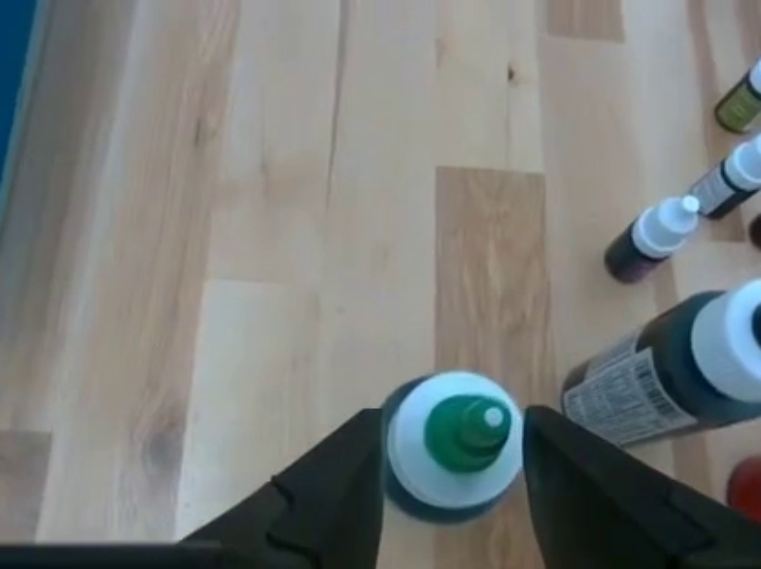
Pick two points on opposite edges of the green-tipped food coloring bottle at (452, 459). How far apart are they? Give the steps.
Physical size ≈ 3.0 cm
Edge pixels: (452, 372), (452, 522)
Size in the image = 522 − 372 = 150 px
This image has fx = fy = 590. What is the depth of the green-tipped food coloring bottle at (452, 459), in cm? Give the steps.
Distance = focal length × physical size / size in the image = 590 × 3.0 / 150 = 11.8 cm
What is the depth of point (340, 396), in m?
0.21
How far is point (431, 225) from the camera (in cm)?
23.8
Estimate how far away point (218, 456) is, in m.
0.20
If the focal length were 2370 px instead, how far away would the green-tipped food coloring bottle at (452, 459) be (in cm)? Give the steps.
Distance = focal length × physical size / size in the image = 2370 × 3.0 / 150 = 47.4 cm
